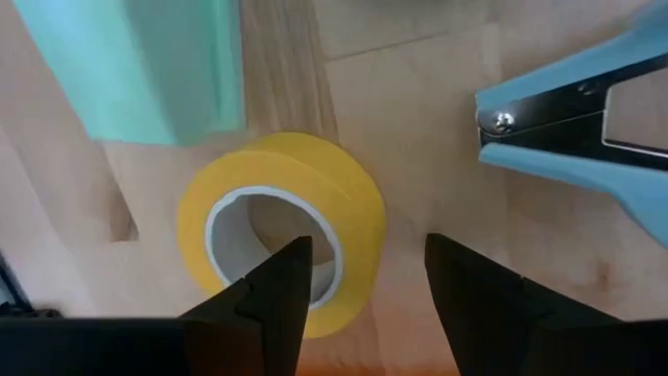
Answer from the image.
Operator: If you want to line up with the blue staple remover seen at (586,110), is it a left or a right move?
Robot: The blue staple remover seen at (586,110)? right.
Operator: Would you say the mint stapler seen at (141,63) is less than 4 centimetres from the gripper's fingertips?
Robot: no
